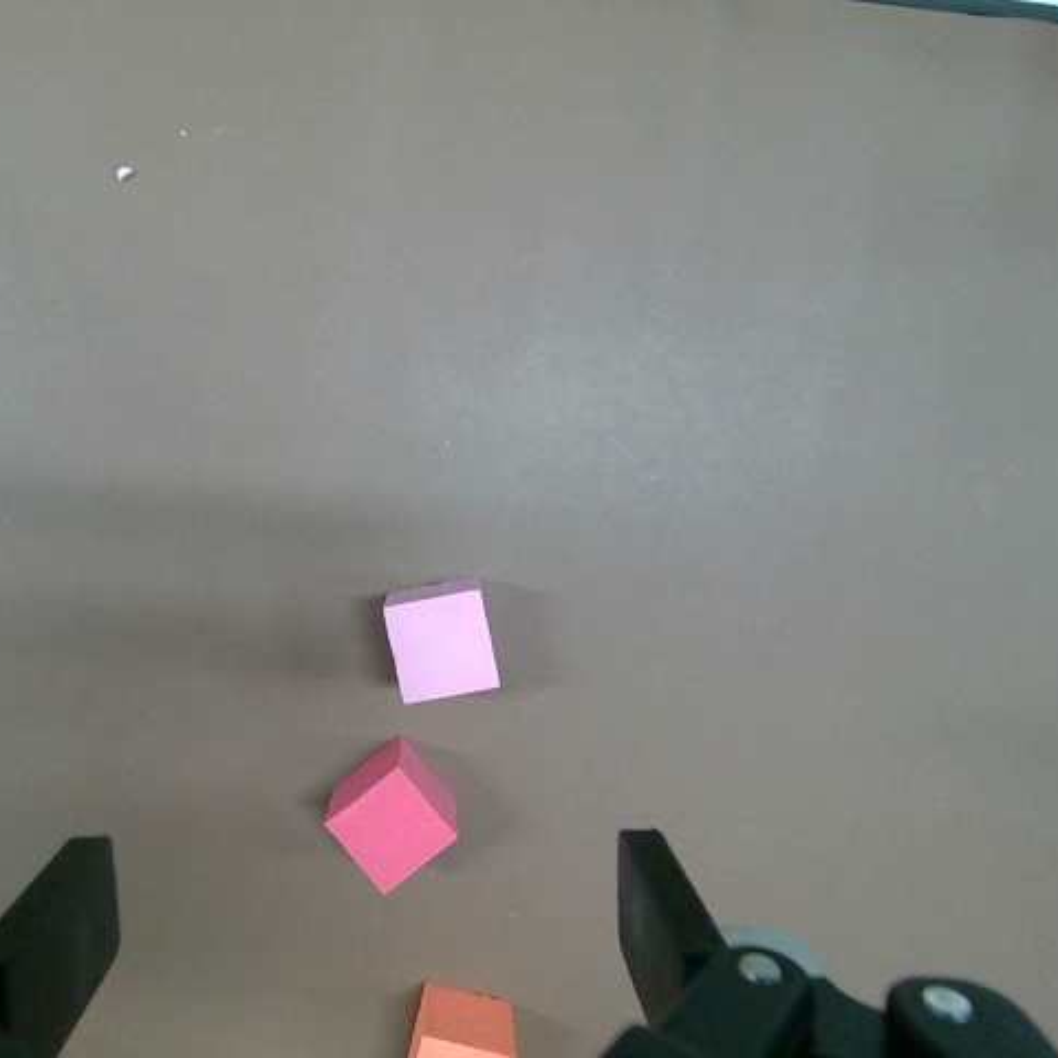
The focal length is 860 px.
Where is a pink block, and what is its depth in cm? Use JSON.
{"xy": [437, 629], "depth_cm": 51.0}
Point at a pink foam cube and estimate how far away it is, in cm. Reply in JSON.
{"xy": [393, 810], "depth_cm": 51.8}
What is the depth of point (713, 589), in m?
0.559
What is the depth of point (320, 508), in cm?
56.2
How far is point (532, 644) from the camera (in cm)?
56.6
